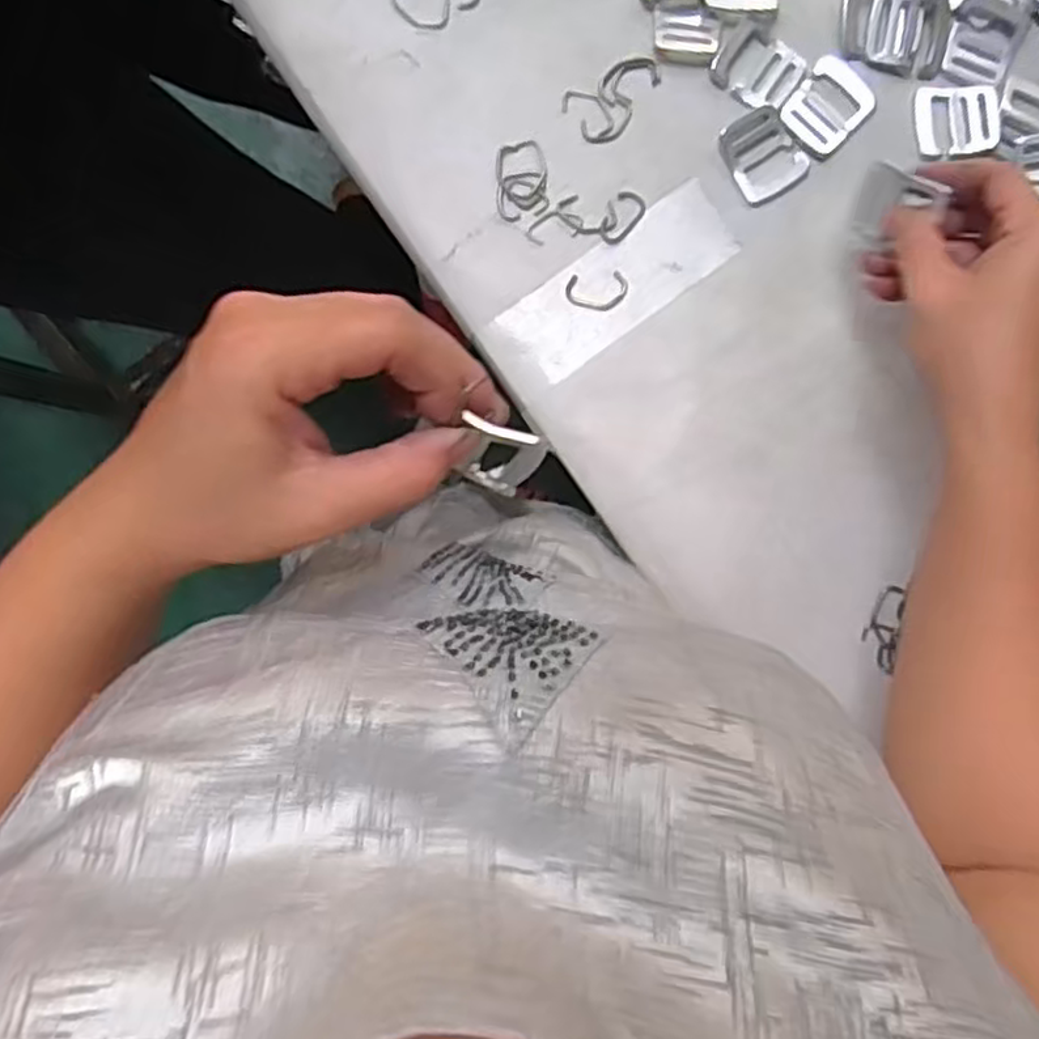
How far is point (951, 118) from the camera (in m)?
0.445
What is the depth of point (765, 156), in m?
0.444
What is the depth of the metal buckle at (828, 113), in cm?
44.6
